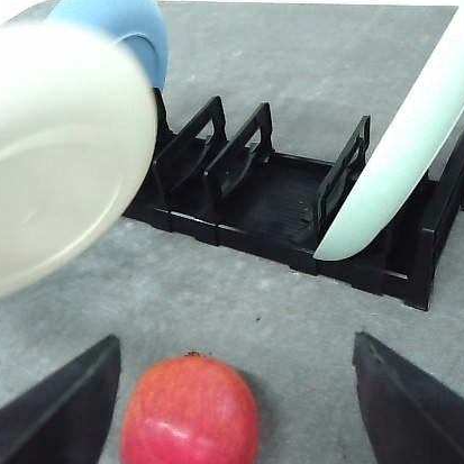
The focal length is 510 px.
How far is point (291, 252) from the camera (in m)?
0.392
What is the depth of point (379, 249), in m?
0.356
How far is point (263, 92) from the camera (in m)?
0.597
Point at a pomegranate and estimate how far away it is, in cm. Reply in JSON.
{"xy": [189, 431], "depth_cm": 25.4}
